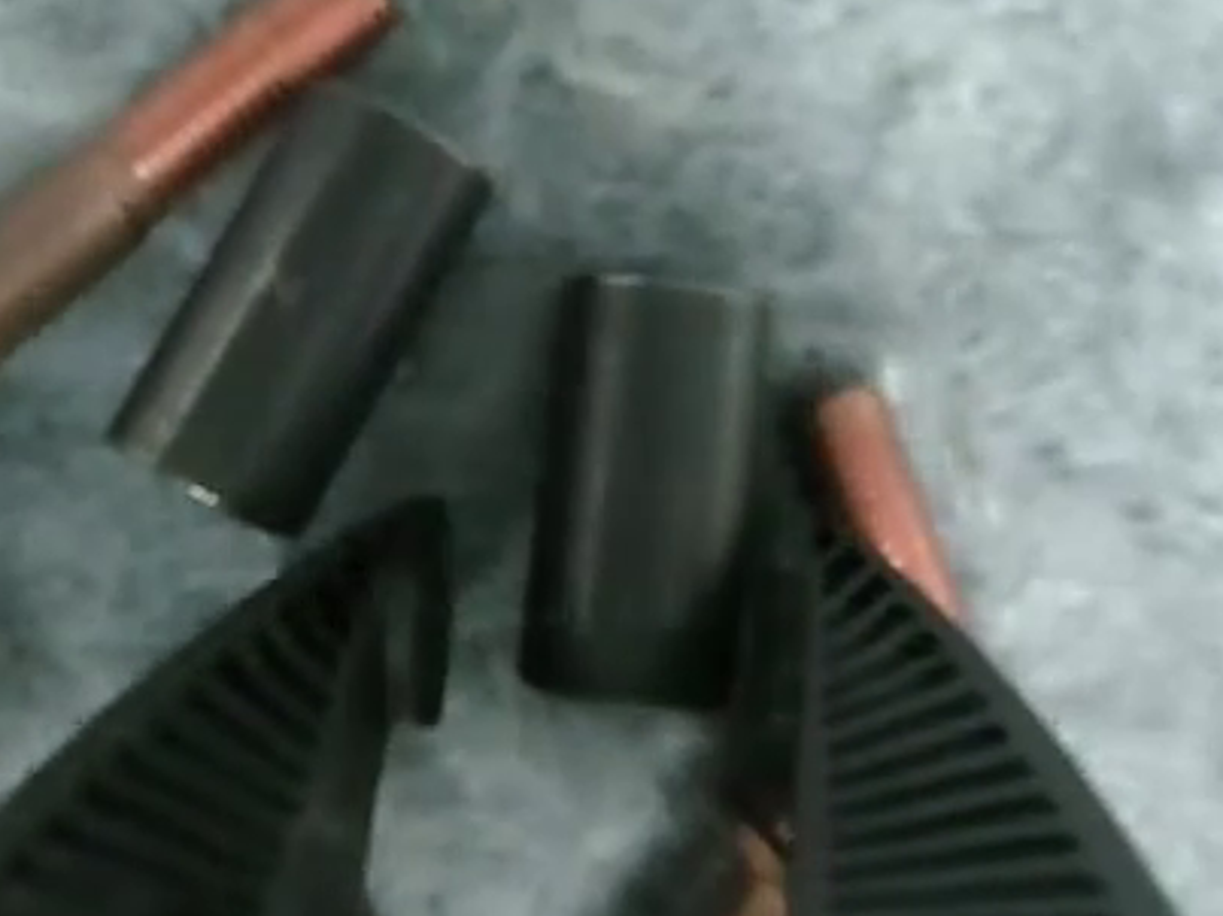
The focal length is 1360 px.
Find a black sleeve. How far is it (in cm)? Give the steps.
Position in the image: (647, 489)
Edges: (617, 699), (676, 284)
Size in pixels = sqrt((676 - 617)**2 + (699 - 284)**2) = 419 px
Real size ~ 3.3 cm
Depth = focal length * real size / size in pixels = 1360 * 3.3 / 419 = 10.7 cm
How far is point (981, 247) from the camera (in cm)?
12.4
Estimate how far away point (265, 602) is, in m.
0.10
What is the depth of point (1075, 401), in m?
0.12
